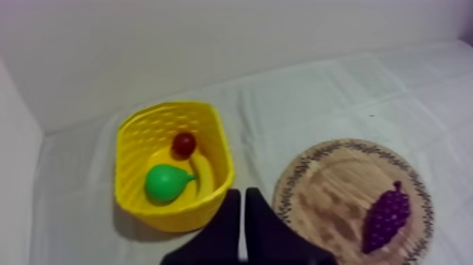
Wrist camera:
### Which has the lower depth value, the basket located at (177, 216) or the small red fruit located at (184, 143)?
the basket

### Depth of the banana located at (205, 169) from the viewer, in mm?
507 millimeters

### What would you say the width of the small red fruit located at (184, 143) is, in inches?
1.8 inches

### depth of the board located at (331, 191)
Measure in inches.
18.8 inches

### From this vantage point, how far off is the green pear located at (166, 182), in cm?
44.7 centimeters

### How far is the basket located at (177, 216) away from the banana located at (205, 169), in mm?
138 millimeters

